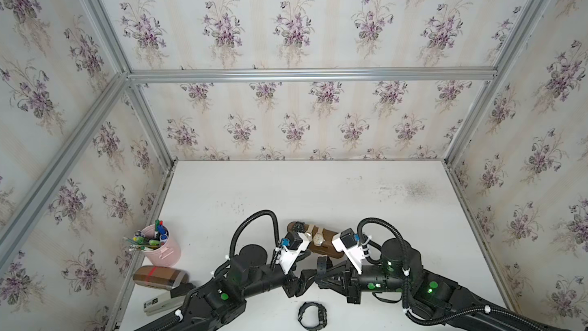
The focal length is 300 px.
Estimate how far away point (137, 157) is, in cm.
104.0
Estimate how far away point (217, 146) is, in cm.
119.2
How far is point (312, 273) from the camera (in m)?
0.672
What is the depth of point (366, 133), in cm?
117.5
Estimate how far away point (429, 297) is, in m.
0.554
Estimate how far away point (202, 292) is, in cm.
57.3
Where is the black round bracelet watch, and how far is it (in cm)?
(322, 321), 78.3 cm
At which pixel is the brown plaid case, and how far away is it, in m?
(158, 277), 0.866 m
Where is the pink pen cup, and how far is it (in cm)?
(155, 240), 84.1 cm
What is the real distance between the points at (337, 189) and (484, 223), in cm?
54.1
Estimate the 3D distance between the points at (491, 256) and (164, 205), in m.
1.155
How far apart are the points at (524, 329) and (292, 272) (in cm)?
42.3
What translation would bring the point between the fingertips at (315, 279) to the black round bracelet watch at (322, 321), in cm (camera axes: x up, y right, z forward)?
-14.6, 2.4, 11.0
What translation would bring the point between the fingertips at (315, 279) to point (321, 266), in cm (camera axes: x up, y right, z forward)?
2.9, 1.4, -0.5
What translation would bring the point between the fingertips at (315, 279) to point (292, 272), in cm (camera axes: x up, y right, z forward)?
1.7, -5.1, -0.3
